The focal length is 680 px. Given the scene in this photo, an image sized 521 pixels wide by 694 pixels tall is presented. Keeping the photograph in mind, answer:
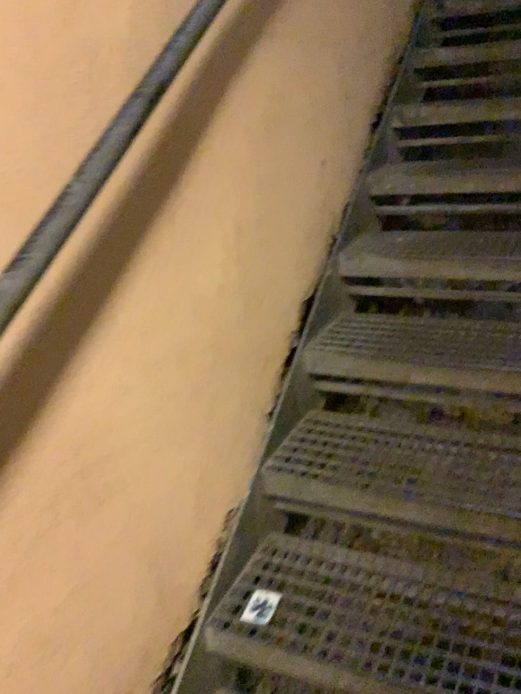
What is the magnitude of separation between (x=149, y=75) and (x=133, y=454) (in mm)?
636

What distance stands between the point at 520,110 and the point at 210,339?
1.30 meters

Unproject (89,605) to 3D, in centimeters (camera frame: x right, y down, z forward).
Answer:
(-27, 41, 111)

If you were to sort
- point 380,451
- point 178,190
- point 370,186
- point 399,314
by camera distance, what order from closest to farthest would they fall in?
point 178,190 < point 380,451 < point 399,314 < point 370,186

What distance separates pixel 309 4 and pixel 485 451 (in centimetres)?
124

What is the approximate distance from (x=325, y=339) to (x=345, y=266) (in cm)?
23

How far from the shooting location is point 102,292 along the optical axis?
1086mm

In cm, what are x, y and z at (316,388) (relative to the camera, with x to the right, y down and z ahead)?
(14, 10, 168)

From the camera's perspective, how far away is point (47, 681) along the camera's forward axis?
1.04 metres

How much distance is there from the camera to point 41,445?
987mm

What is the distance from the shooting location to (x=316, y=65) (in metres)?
1.84

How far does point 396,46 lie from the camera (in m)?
2.51

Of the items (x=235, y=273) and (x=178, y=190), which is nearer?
(x=178, y=190)

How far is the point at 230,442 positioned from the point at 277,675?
49cm

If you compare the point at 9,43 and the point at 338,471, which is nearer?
the point at 9,43

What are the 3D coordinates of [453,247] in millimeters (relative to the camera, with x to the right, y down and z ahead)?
(524, -270, 1834)

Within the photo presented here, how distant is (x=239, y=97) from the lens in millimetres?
1463

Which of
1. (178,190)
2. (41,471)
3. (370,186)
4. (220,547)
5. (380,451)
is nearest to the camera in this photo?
(41,471)

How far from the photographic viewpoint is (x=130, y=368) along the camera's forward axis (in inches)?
45.6

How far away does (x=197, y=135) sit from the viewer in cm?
132

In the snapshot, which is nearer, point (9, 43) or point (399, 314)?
point (9, 43)

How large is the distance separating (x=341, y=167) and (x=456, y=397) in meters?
0.84

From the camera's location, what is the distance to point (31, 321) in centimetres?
94
